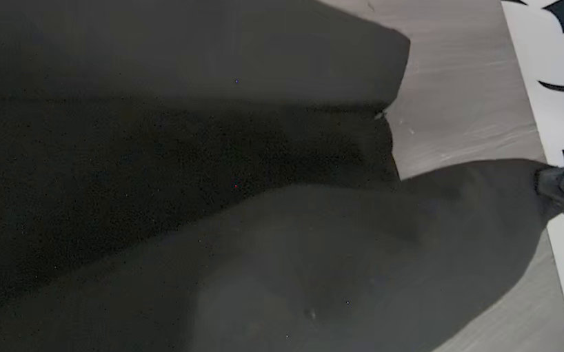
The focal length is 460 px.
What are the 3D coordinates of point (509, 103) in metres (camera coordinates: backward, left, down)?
(-0.662, -0.269, -0.086)

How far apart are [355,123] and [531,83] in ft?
1.438

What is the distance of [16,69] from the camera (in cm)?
24.2

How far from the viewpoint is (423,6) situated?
56.9 centimetres

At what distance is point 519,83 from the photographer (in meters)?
0.693

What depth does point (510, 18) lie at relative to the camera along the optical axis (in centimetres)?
77.0

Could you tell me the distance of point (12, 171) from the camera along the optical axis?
0.230 m

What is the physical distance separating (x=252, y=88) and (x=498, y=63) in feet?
1.361

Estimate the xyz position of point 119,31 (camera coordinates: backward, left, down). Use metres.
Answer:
(-0.295, 0.110, -0.092)

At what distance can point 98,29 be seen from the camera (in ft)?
0.931

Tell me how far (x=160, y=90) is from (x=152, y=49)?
2.8 cm

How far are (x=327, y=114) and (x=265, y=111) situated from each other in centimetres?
6.9

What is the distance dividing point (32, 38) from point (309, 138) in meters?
0.226

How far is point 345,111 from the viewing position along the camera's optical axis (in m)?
0.439

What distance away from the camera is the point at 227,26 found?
36.3cm

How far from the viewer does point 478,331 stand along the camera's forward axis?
52.2cm

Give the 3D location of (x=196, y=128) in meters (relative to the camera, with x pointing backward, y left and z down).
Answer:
(-0.322, 0.062, -0.032)

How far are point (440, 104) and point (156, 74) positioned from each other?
347 millimetres
